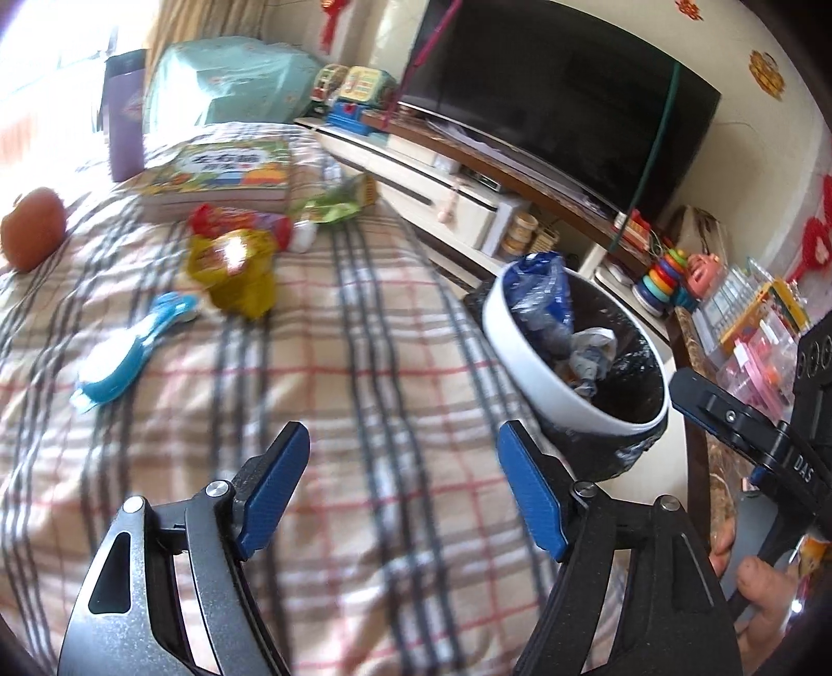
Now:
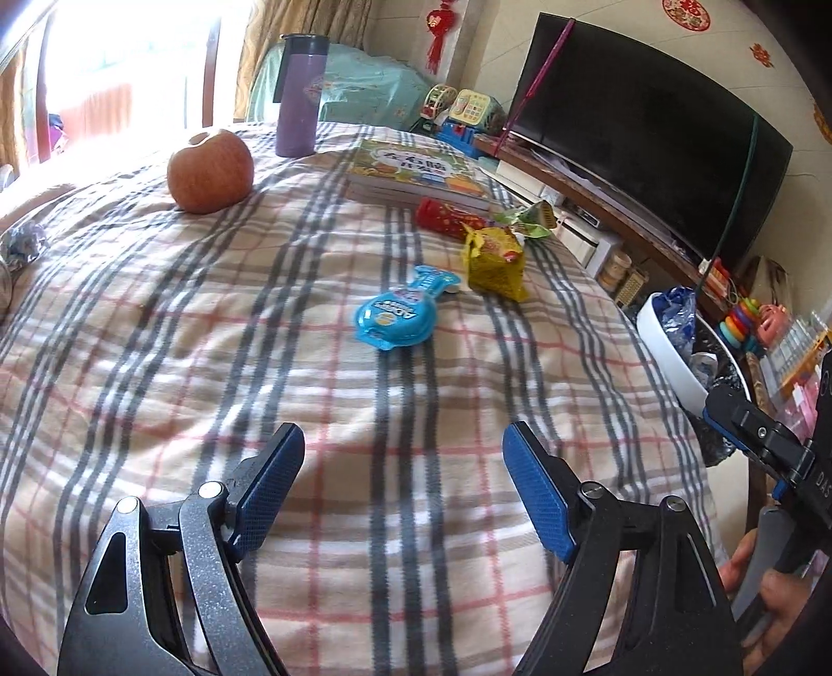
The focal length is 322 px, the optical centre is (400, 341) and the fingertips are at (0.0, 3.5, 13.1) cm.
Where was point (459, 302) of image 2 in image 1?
[191, 332]
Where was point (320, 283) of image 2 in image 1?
[77, 337]
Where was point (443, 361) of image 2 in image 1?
[140, 414]
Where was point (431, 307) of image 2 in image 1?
[139, 350]
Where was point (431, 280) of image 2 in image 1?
[163, 312]
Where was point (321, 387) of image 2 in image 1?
[58, 448]
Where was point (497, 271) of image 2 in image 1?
[233, 284]
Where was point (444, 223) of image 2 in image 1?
[214, 231]
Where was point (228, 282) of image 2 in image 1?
[22, 349]
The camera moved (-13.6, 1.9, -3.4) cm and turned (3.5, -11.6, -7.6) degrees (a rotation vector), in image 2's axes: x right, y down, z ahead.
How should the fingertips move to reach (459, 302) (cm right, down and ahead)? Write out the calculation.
In image 1: (191, 332)
Lens distortion: too large to triangulate
Depth by eye ≈ 22.7 cm
Right of the camera = (x - centre x) * depth / focal length = (459 - 400) * 22.7 / 322 = 4.2 cm
Down from the camera = (y - centre y) * depth / focal length = (302 - 341) * 22.7 / 322 = -2.7 cm
Offset = (right, down, depth) - fingertips = (4.2, -2.7, 22.7) - (0.0, 3.5, 13.1) = (4.2, -6.2, 9.6) cm
Is that point where the fingertips would close? no
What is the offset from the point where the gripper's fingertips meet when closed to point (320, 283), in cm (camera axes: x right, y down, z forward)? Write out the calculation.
In image 1: (77, 337)
Lens distortion: too large to triangulate
Depth by eye ≈ 21.1 cm
Right of the camera ≈ -5.4 cm
Down from the camera ≈ -3.9 cm
Offset = (right, down, depth) - fingertips = (-5.4, -3.9, 21.1) - (0.0, 3.5, 13.1) = (-5.4, -7.4, 8.0) cm
Is that point where the fingertips would close? no
